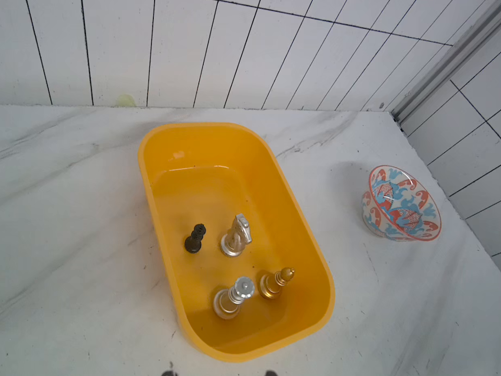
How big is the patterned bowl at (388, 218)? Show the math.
Real size ~ 12.2 cm
Opposite edges: (363, 193), (440, 219)
Size in pixels = sqrt((440 - 363)**2 + (219 - 193)**2) = 81 px
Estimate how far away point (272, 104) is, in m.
0.505
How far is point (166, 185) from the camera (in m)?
0.341
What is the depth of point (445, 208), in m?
0.503
